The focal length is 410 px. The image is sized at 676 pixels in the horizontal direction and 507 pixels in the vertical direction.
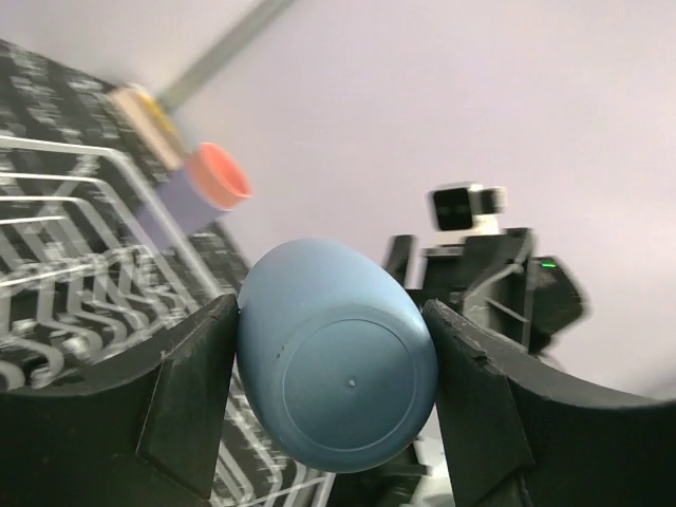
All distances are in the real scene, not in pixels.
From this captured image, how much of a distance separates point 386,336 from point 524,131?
0.77m

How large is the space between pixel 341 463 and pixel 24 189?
19.76 inches

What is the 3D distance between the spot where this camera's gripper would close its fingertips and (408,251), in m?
0.23

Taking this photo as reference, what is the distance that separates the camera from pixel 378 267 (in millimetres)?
136

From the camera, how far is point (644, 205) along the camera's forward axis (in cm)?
72.7

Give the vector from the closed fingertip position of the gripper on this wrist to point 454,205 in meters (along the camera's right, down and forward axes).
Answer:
(0.109, -0.068, 0.233)

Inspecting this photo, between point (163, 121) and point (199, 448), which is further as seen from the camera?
point (163, 121)

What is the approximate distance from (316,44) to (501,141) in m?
0.41

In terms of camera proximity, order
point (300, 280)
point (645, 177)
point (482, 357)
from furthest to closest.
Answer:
point (645, 177) → point (300, 280) → point (482, 357)

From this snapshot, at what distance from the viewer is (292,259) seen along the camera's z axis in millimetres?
143

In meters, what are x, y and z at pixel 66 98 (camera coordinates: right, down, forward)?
(-0.413, -0.240, 0.614)

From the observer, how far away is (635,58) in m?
0.70

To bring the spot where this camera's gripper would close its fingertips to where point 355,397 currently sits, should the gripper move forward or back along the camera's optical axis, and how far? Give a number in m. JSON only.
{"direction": "back", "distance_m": 0.039}

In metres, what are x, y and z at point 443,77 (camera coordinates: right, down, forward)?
(0.195, -0.339, 0.771)

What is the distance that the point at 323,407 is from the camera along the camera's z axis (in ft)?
0.36

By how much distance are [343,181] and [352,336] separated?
743mm

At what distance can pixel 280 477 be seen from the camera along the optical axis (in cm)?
52.1

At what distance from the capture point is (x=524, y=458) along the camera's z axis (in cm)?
6.7

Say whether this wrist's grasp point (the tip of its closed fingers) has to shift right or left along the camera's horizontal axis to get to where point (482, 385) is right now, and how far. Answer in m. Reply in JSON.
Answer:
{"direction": "right", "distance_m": 0.032}

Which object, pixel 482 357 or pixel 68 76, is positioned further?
pixel 68 76

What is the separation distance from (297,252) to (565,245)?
75.5 centimetres

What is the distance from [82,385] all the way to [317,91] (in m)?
0.83

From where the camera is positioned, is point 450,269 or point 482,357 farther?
point 450,269

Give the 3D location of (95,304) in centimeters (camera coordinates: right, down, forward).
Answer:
(-26.2, 5.1, 43.8)

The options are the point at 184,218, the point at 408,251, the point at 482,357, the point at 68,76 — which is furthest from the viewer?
the point at 68,76

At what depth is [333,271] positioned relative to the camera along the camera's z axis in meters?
0.12

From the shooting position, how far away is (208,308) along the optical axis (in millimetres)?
127
